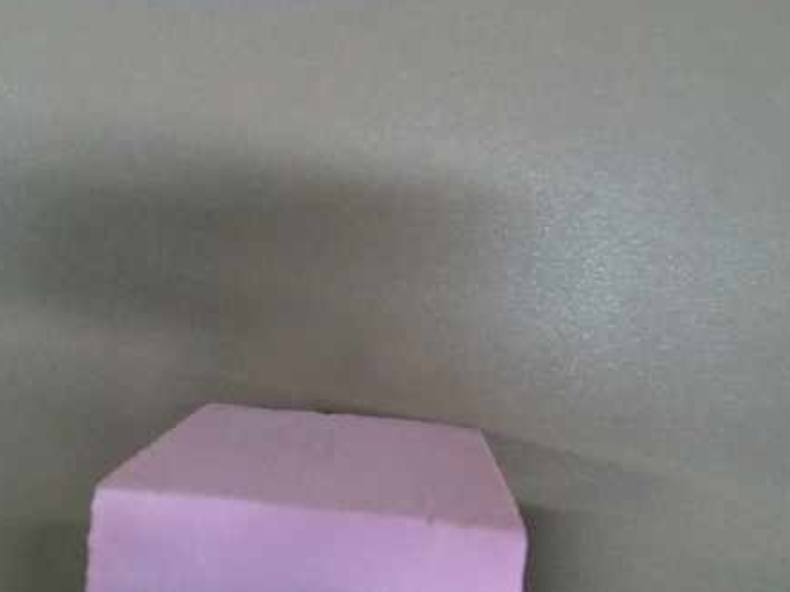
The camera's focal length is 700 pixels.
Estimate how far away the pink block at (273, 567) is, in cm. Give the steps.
Actual size ≈ 6.4 cm
Opposite edges: (89, 567), (522, 567)
Size in pixels = 522 - 89 = 433 px
Depth = focal length * actual size / size in pixels = 700 * 6.4 / 433 = 10.3 cm
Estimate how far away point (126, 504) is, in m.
0.103
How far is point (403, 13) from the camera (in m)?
0.150
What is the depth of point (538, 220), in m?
0.152
